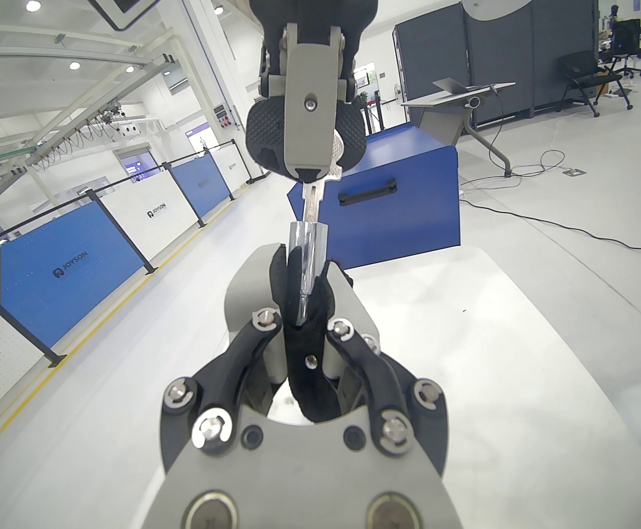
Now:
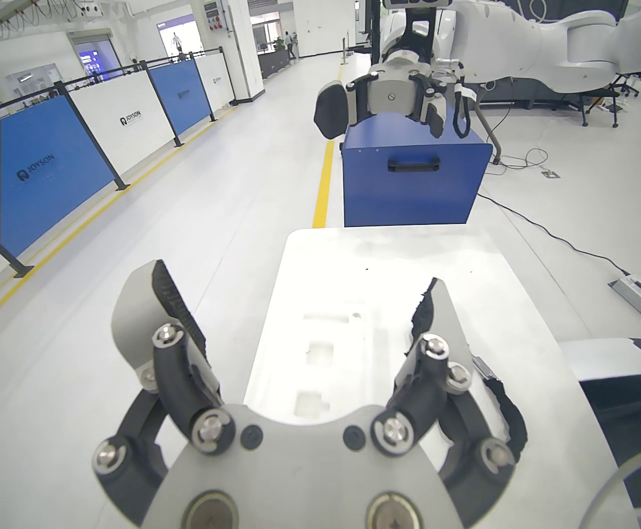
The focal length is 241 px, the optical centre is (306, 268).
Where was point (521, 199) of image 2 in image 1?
[547, 205]
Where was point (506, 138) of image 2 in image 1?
[513, 149]
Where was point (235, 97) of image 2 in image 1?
[251, 176]
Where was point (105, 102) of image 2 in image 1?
[133, 201]
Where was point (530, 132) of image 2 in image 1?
[539, 137]
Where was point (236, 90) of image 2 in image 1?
[251, 171]
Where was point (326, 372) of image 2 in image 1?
hidden
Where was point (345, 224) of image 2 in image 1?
hidden
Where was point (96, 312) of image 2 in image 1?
[109, 398]
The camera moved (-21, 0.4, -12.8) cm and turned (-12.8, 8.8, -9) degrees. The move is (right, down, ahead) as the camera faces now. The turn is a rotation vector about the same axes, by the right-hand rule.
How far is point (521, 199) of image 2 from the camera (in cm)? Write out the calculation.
Match in image 1: (547, 205)
Lens distortion: too large to triangulate
Depth ≈ 177.2 cm
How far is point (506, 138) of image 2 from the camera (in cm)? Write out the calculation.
Match in image 1: (513, 149)
Lens distortion: too large to triangulate
Depth ≈ 256.5 cm
